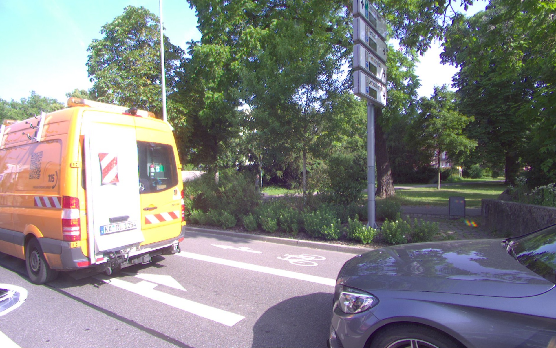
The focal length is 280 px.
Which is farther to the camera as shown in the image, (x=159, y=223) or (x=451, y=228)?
(x=451, y=228)

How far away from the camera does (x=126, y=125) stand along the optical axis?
439cm

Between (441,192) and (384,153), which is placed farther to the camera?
(441,192)

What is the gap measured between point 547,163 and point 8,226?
463 inches

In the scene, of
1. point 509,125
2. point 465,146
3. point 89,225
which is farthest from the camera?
point 509,125

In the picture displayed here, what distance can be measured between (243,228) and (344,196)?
12.4ft

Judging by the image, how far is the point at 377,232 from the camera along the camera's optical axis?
23.2ft

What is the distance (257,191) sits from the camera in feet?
35.0

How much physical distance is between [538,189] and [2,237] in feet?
34.7

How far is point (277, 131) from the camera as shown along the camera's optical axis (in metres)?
9.25

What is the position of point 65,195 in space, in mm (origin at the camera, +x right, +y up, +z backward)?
(-2806, -205, -3756)

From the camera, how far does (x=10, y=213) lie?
4.69 m

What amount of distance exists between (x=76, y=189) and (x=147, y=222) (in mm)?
1110

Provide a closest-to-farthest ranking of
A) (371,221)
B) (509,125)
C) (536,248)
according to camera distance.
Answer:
(536,248) < (371,221) < (509,125)

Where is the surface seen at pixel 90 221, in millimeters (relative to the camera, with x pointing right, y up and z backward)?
(-2533, -543, -3829)

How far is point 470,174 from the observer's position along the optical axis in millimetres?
51321

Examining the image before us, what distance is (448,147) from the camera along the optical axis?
23.1 m

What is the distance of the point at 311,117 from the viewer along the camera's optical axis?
996cm

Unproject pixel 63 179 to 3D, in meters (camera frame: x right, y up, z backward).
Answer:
(-2.87, 0.00, -3.80)

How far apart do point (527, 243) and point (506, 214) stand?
0.77 m

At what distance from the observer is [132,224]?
4325mm

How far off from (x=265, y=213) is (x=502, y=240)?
568cm

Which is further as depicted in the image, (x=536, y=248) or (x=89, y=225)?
(x=536, y=248)
